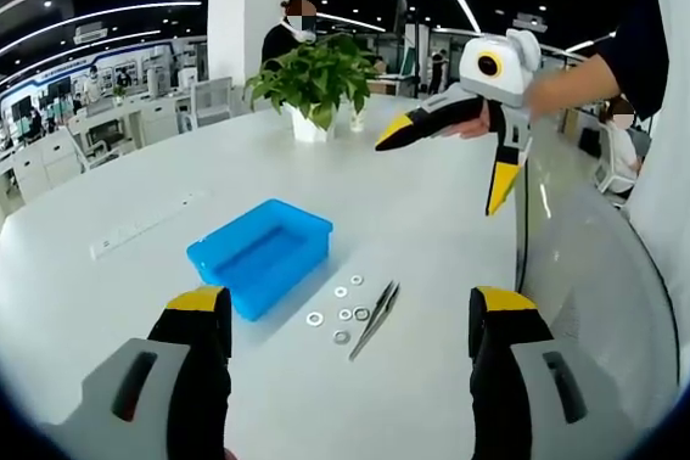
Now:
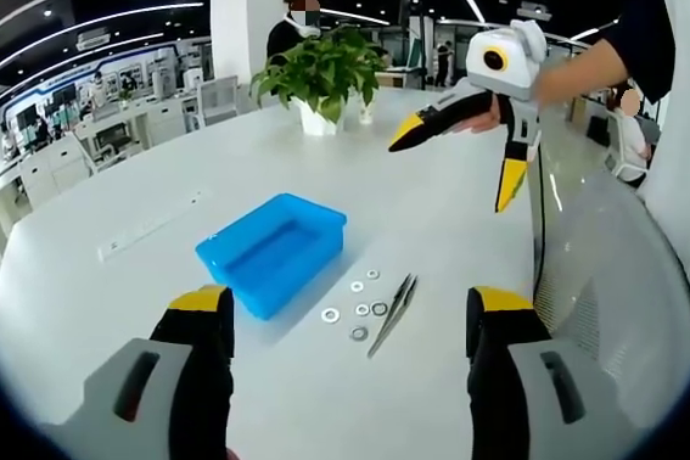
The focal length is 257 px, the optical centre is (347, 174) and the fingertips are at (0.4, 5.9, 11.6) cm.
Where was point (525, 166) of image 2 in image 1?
[516, 170]
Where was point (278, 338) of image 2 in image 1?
[265, 339]
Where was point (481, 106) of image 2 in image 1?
[471, 112]
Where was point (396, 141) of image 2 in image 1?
[383, 140]
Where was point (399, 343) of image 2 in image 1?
[383, 347]
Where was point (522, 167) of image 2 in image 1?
[514, 171]
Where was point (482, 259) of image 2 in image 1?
[469, 265]
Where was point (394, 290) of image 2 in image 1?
[377, 296]
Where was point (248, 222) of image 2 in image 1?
[238, 225]
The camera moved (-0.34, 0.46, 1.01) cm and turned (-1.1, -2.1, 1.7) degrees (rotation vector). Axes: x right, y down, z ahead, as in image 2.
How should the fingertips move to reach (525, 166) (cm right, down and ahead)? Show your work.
Same point in image 1: (516, 170)
Lens distortion: too large to triangulate
Depth by eye ≈ 18.8 cm
Right of the camera ≈ 15.7 cm
Down from the camera ≈ -0.8 cm
Offset = (right, down, depth) - fingertips = (15.7, -0.8, 18.8) - (0.4, 5.9, 11.6) = (15.3, -6.7, 7.2) cm
Between the fingers? no
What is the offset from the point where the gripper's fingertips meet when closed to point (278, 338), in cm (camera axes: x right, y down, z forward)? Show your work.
Same point in image 1: (265, 339)
Lens distortion: too large to triangulate
Depth by eye ≈ 21.6 cm
Right of the camera ≈ -7.1 cm
Down from the camera ≈ 16.7 cm
Offset = (right, down, depth) - fingertips = (-7.1, 16.7, 21.6) - (0.4, 5.9, 11.6) = (-7.5, 10.8, 10.0) cm
Between the fingers? no
